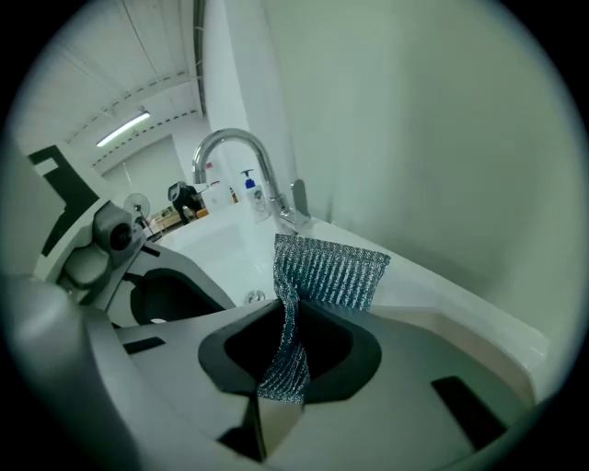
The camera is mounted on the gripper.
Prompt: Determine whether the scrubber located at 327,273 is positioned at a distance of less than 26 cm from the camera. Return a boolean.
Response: true

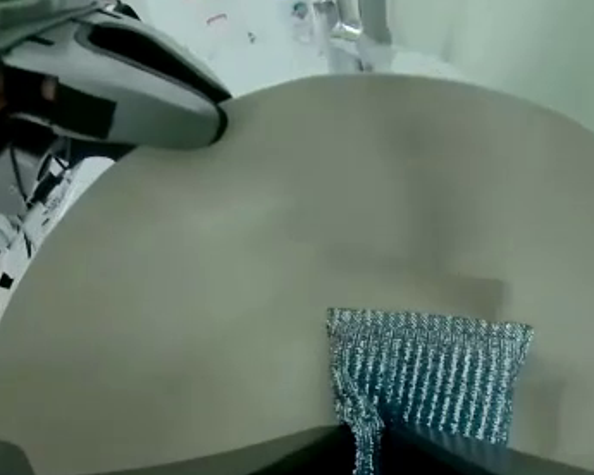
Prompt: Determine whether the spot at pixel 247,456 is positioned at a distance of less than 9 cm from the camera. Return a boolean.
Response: true

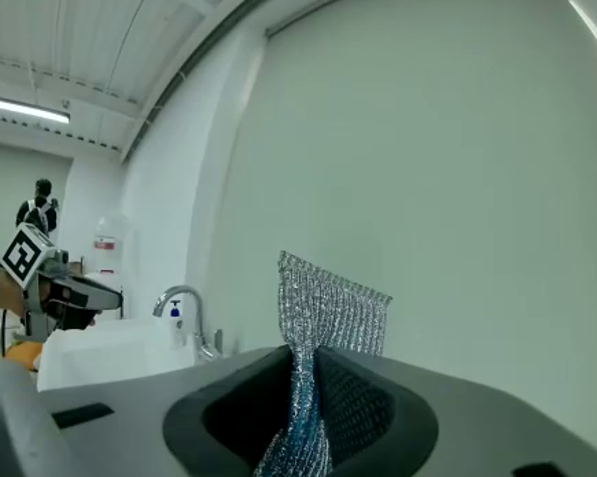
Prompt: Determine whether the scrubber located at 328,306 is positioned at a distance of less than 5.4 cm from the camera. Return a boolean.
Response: false

